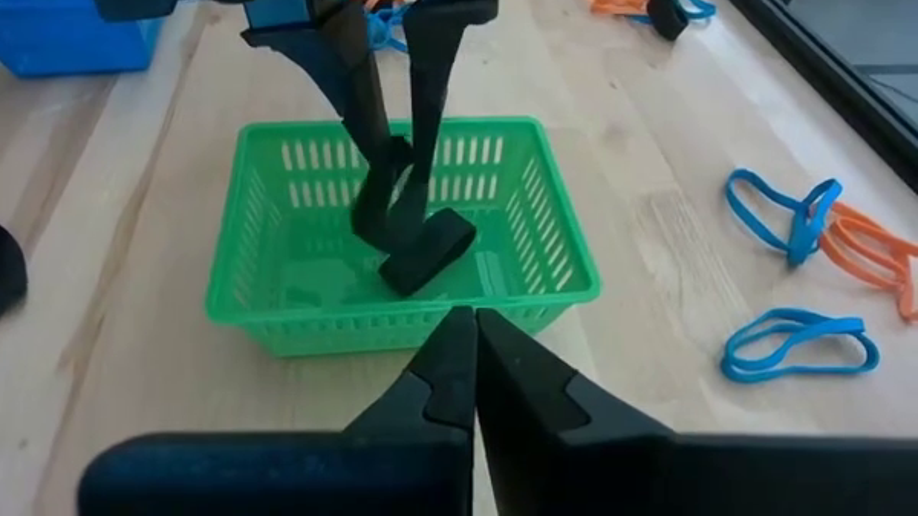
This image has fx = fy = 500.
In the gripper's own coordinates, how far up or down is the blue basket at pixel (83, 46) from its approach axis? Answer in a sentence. In the tool frame, the up-or-down offset from the tool line to the blue basket at pixel (83, 46) is 63 millimeters up.
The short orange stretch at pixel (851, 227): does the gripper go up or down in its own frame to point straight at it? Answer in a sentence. In the gripper's own frame, pointing straight at the short orange stretch at pixel (851, 227) requires the gripper to move down.
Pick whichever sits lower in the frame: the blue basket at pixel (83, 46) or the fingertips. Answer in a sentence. In the frame, the fingertips appear lower than the blue basket at pixel (83, 46).
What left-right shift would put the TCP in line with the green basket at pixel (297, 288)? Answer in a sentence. To line the gripper up with the green basket at pixel (297, 288), it needs to move 79 millimeters left.
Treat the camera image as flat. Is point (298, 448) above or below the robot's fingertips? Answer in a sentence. Point (298, 448) appears below the robot's fingertips in the camera image.
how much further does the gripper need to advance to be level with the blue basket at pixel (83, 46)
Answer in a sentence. Depth-wise, along the approach, the blue basket at pixel (83, 46) lies in front of the fingers by 261 millimeters.
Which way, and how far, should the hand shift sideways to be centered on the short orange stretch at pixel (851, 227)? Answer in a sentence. Seen from the wrist camera, the short orange stretch at pixel (851, 227) is offset from the fingertips by 241 millimeters right.
